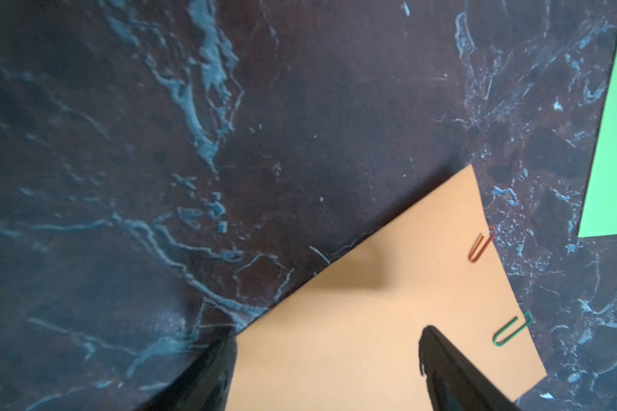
When adding a border on one side to centre the green paperclip at (526, 314), which side gets the border, left or right?
Right.
Would the green paperclip at (526, 314) be in the half of this photo touching the neighbouring image if the neighbour went on the right?
Yes.
